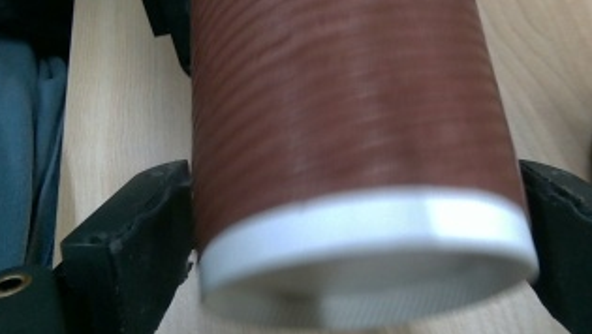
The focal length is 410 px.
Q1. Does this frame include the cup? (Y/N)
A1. Y

